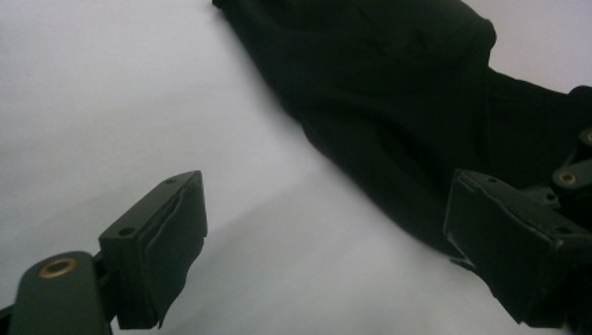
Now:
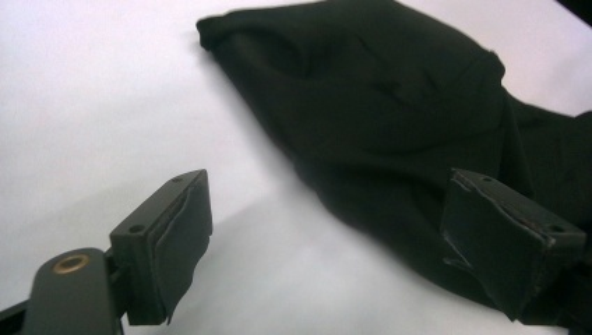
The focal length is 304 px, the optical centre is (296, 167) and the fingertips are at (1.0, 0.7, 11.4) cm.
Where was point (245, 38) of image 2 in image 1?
[251, 1]
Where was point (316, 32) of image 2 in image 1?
[315, 1]
